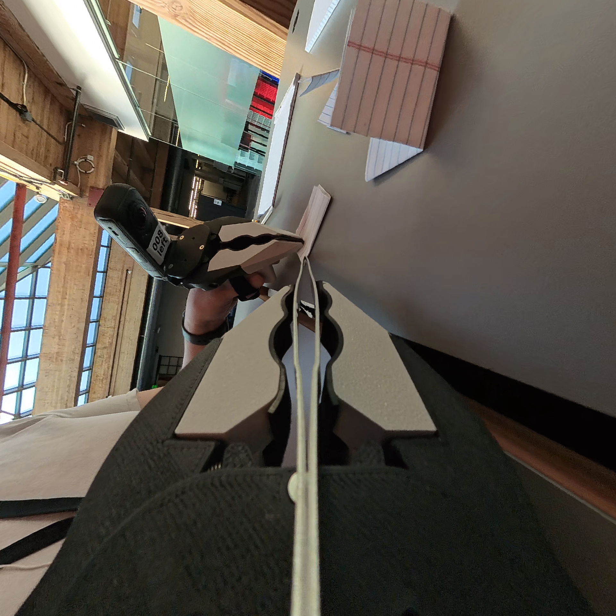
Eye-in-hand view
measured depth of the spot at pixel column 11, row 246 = 400.1 cm
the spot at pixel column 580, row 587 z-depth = 5.8 cm
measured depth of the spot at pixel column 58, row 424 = 33.1 cm
